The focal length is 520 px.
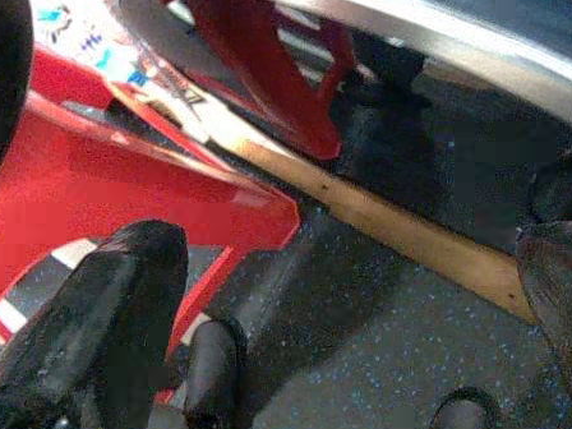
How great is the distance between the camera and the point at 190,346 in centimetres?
70.2

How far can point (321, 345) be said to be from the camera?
667 millimetres

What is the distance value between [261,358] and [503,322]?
301 millimetres

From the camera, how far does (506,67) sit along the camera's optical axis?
0.497ft

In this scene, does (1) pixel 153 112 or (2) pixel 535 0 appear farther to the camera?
(1) pixel 153 112

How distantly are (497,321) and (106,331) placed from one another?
24.64 inches

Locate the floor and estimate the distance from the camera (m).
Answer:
(372, 388), 0.645 m

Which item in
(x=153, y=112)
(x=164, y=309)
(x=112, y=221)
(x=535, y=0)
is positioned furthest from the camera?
(x=153, y=112)

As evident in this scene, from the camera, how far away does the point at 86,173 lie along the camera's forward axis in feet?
1.028

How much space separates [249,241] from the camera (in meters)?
0.579

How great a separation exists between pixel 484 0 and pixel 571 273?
9.4 centimetres

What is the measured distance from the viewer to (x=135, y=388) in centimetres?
7.5

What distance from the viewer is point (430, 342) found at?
2.078ft

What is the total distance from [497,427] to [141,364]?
0.628 meters

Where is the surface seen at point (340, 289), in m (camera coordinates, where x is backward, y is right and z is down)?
(-0.669, 0.069, 0.095)

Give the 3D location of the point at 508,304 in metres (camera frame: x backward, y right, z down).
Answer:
(-0.679, 0.286, 0.115)

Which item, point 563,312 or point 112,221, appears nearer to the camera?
point 563,312

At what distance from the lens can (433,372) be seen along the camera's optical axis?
24.78 inches
